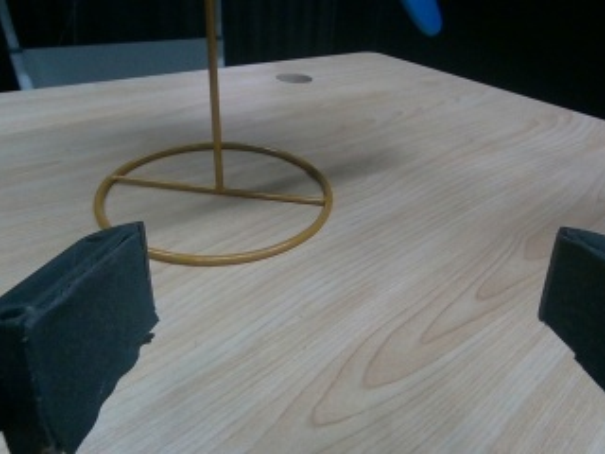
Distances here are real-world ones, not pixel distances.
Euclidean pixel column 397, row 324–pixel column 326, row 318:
0.035 meters.
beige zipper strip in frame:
No.
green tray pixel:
Green tray not visible.
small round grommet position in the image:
column 292, row 78
